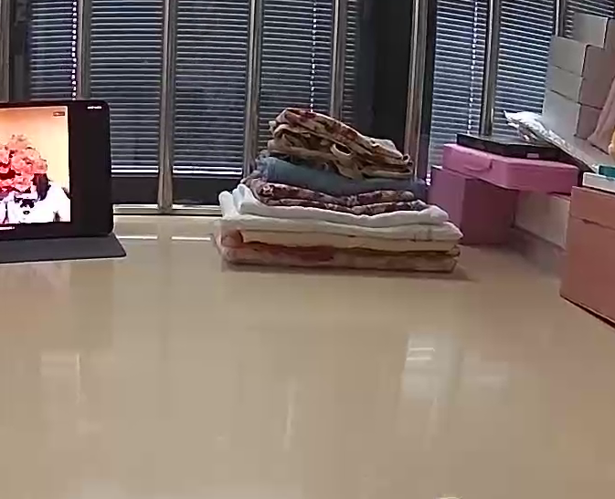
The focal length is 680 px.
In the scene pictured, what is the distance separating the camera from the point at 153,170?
1.080 meters

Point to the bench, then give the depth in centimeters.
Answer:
(204, 375), 47.0 centimeters

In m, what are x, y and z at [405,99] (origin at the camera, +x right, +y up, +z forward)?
(0.164, 0.248, 1.103)

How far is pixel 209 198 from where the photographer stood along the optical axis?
1097 millimetres

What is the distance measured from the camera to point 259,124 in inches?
41.58

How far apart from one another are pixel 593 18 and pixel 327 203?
0.559 meters

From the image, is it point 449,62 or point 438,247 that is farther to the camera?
point 449,62

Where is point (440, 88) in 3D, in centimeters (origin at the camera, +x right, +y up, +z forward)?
(23.7, 28.5, 116.2)

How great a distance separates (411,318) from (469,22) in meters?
0.711

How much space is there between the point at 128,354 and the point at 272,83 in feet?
2.321

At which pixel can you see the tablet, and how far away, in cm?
(6, 174), 83.3 cm

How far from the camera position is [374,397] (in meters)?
0.457

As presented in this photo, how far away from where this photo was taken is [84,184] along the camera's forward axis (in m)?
0.871

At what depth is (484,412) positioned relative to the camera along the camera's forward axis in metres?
0.443

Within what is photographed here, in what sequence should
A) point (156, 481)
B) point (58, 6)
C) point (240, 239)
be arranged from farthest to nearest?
point (58, 6)
point (240, 239)
point (156, 481)

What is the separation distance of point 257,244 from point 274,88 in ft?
1.390

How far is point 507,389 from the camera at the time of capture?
483mm

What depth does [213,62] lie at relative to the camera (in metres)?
1.058

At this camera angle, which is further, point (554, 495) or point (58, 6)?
point (58, 6)
